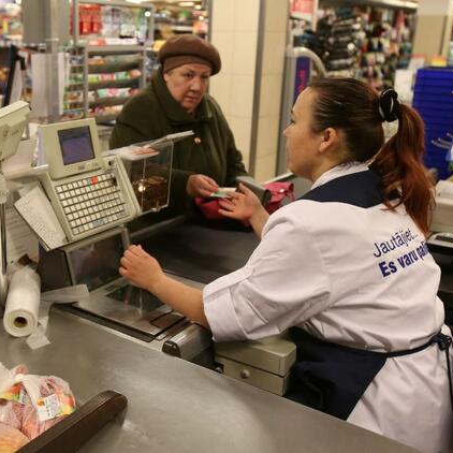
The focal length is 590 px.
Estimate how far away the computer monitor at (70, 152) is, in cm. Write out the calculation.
Opposite edges: (40, 154), (99, 141)
Physical size ≈ 16.8 cm
Apparent size = √((99 − 40)² + (154 − 141)²) = 60 px
Distance from the camera = focal length × physical size ÷ apparent size = 590 × 16.8 ÷ 60 = 165.2 cm
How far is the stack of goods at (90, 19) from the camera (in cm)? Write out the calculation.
Opposite edges: (89, 4), (89, 35)
Physical size ≈ 25.1 cm
Apparent size = 35 − 4 = 31 px
Distance from the camera = focal length × physical size ÷ apparent size = 590 × 25.1 ÷ 31 = 477.7 cm
